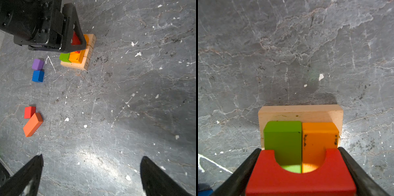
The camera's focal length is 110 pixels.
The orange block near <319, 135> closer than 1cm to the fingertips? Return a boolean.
False
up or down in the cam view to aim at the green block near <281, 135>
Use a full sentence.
In image space, the end effector points at the green block near <281, 135> after moving up.
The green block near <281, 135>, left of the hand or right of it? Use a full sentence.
From the hand's current position, the green block near <281, 135> is to the left.
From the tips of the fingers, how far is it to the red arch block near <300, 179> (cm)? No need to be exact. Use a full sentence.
The distance separating the red arch block near <300, 179> from the fingertips is 3cm.
